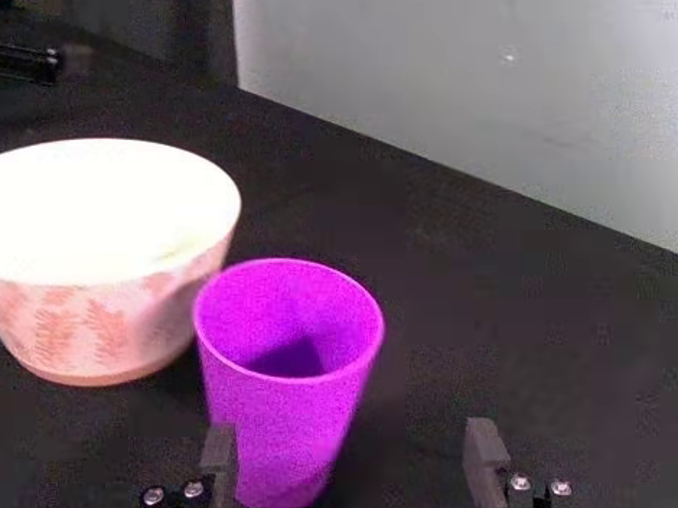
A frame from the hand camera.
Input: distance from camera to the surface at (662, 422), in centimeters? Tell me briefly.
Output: In this image, the depth of the surface at (662, 422) is roughly 29.7cm.
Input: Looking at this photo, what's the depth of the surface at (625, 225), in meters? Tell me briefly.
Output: The range from the camera to the surface at (625, 225) is 0.744m.
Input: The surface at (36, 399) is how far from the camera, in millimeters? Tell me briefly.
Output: The distance between the lens and the surface at (36, 399) is 249mm.
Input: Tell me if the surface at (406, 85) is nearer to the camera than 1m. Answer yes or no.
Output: Yes.
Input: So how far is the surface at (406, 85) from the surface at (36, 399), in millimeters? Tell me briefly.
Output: The segment joining the surface at (406, 85) and the surface at (36, 399) has a length of 709mm.
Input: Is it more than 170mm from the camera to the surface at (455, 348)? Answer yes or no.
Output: Yes.
